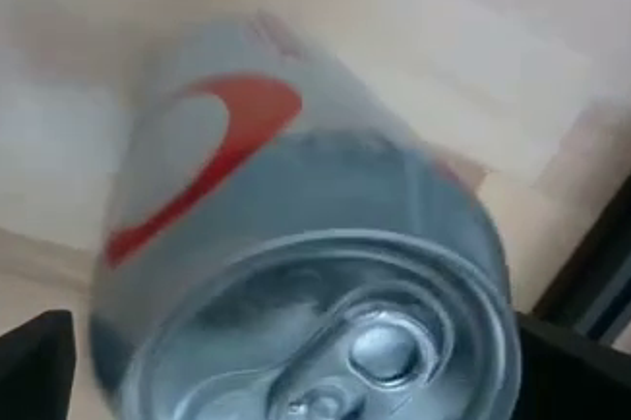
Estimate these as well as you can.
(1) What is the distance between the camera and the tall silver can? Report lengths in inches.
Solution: 3.3
